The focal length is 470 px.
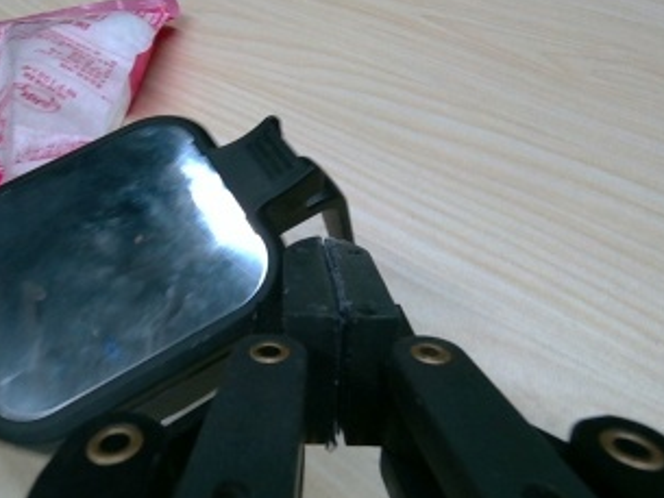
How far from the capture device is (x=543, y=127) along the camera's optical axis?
240mm

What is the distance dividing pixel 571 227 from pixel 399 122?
0.093 metres

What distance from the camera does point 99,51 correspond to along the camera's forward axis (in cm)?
23.6

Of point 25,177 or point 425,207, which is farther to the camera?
point 425,207

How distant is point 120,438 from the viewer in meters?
0.055

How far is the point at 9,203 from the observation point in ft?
0.366

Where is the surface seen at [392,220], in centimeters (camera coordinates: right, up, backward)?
(2.6, 1.2, -21.3)

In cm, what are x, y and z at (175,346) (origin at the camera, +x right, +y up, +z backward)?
(-2.9, -1.8, -8.5)

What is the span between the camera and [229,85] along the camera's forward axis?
265 millimetres

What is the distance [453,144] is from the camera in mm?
236

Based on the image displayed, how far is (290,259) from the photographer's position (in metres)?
0.095

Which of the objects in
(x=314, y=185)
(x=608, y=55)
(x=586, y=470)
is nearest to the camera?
(x=586, y=470)

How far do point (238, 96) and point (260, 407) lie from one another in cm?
23.2

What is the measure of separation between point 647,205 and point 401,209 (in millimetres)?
102

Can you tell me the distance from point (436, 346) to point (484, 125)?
19.3 cm

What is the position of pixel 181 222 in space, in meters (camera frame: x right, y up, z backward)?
(-0.036, 0.006, -0.109)

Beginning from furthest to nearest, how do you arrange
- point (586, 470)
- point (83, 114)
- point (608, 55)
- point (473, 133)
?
point (608, 55) > point (473, 133) > point (83, 114) > point (586, 470)

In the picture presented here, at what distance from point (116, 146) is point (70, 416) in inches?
2.66

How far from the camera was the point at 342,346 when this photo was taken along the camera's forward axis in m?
0.077

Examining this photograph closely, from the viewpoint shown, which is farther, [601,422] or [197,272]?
[197,272]

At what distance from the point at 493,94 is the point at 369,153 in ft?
0.245

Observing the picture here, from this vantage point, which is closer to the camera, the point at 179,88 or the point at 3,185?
the point at 3,185

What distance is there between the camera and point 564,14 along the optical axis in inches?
11.27
